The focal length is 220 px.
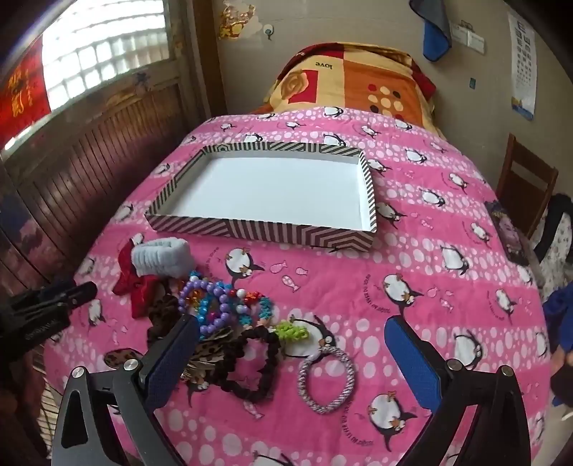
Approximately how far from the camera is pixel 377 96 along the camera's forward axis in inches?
19.57

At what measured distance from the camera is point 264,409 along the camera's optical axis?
6.36 inches

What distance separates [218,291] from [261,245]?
93 millimetres

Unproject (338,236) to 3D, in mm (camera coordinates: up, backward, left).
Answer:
(20, -249, -58)

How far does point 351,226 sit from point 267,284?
0.141 m

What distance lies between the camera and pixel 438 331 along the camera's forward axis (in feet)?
0.635

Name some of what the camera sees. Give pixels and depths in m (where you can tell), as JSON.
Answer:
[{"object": "red bow", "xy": [134, 283], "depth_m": 0.225}, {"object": "silver-pink braided ring", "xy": [326, 376]}, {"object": "black scrunchie", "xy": [251, 362], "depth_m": 0.192}, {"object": "striped box tray", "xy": [251, 229], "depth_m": 0.266}, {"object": "light blue scrunchie", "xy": [161, 256], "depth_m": 0.223}, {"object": "wooden chair", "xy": [526, 183]}]

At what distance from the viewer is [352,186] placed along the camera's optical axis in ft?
1.153

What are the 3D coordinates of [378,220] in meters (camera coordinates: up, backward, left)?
(0.049, -0.302, -0.131)

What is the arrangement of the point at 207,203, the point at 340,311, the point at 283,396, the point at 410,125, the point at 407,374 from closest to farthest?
the point at 407,374 < the point at 283,396 < the point at 340,311 < the point at 207,203 < the point at 410,125

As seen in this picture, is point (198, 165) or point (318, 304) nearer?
point (318, 304)

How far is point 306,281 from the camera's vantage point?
0.805 ft

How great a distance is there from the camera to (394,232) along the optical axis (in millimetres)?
286

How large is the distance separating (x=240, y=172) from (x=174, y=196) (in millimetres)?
129

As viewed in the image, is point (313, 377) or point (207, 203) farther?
point (207, 203)

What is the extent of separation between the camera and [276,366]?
0.619 ft

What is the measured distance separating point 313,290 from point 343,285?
35mm

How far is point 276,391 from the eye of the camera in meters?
0.173
